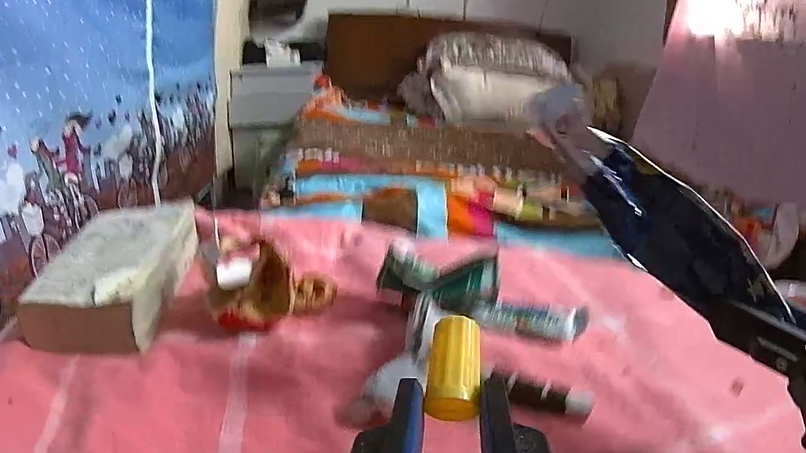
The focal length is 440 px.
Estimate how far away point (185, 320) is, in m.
0.212
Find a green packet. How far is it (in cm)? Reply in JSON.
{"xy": [449, 277], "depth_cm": 22.4}
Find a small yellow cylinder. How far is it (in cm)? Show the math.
Pixel: (453, 365)
Endpoints: (427, 366), (480, 370)
Size in pixels = √((480 − 427)² + (370 − 366)²) = 53 px
True size ≈ 1.5 cm
Depth = focal length × true size ÷ size in pixels = 440 × 1.5 ÷ 53 = 12.5 cm
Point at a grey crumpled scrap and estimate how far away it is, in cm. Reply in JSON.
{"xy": [377, 388], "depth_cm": 16.8}
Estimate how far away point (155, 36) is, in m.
0.809
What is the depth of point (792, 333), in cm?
12.7
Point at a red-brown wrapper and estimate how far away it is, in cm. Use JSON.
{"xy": [263, 288], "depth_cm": 20.9}
